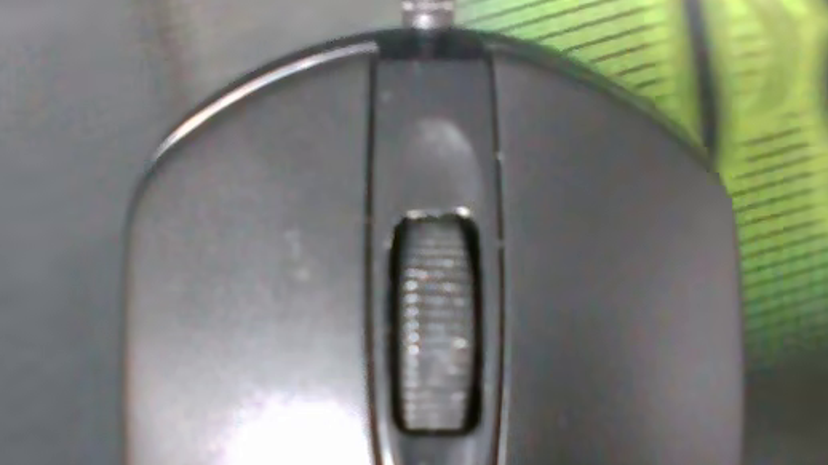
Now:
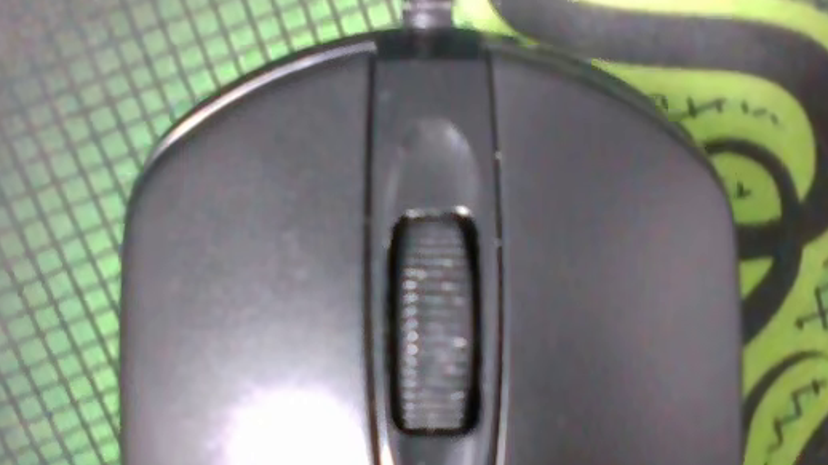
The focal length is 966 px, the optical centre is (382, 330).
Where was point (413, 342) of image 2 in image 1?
moved
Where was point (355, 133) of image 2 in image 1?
moved
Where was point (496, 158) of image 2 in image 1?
moved
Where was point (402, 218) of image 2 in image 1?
moved
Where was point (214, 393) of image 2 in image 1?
moved
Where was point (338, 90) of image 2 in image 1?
moved
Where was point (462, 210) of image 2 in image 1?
moved
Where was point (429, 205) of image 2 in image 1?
moved
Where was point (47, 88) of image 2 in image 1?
out of view
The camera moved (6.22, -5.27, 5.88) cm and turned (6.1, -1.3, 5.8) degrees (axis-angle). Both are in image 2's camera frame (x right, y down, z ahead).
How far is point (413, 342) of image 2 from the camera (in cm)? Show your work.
Match in image 1: it moved, so can't triangulate
Depth by eye ≈ 9.0 cm
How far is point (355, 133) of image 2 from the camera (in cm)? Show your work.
Match in image 1: it moved, so can't triangulate
Depth by eye ≈ 9.0 cm
